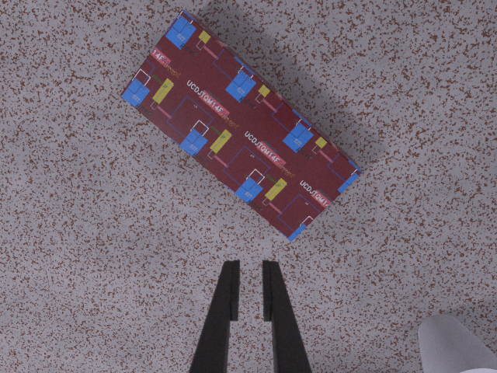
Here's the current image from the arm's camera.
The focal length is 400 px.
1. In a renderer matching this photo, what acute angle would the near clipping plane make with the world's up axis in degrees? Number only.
72
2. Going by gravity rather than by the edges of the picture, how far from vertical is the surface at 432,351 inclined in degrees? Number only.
9
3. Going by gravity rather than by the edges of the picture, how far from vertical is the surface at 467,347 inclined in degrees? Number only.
8
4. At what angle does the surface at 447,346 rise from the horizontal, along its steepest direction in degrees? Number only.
82
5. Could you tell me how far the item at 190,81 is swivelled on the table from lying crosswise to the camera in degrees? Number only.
41
